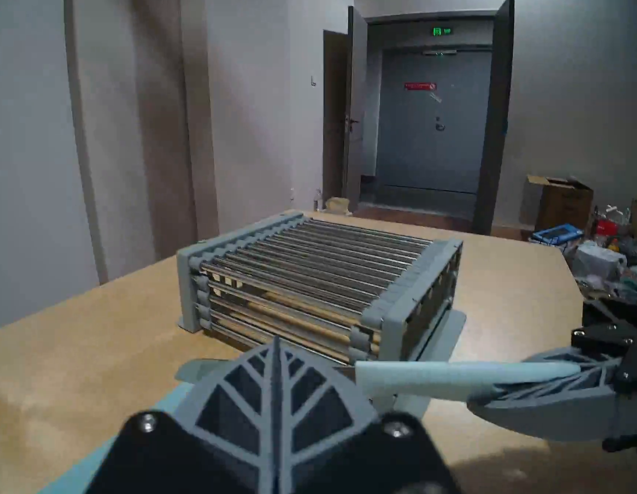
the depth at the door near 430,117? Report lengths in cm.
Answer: 533.8 cm.
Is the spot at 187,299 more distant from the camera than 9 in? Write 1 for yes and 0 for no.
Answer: 1
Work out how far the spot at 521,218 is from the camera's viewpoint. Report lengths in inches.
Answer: 147.1 in.
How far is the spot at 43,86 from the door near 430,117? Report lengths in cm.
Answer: 520.1 cm.
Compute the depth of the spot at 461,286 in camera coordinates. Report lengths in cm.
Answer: 50.0 cm.
